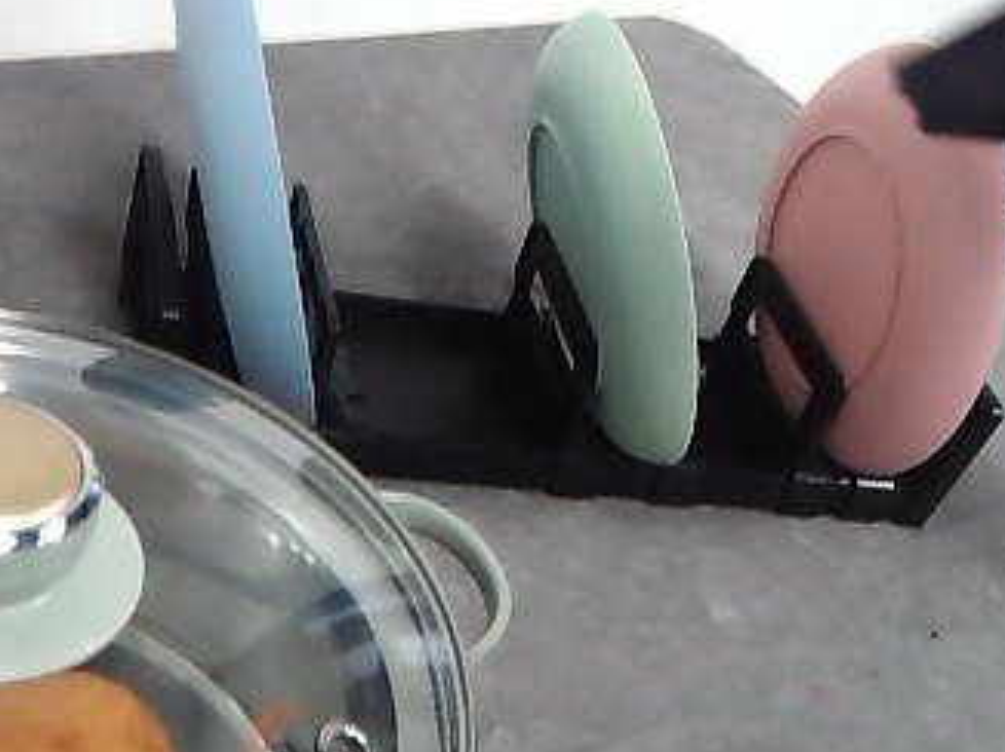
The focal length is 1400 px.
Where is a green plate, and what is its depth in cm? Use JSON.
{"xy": [602, 180], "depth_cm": 54.0}
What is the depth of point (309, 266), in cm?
58.8
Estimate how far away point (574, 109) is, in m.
0.551
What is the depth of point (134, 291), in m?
0.615
